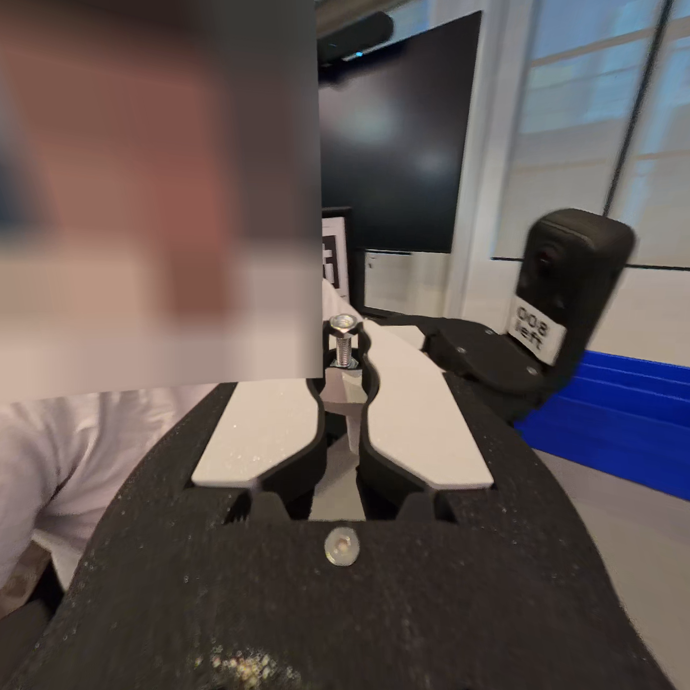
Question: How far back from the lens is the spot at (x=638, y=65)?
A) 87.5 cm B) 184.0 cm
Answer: B)

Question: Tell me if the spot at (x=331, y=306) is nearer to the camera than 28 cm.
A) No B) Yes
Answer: A)

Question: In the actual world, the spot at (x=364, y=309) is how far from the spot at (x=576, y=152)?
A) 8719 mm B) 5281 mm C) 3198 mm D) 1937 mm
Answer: D)

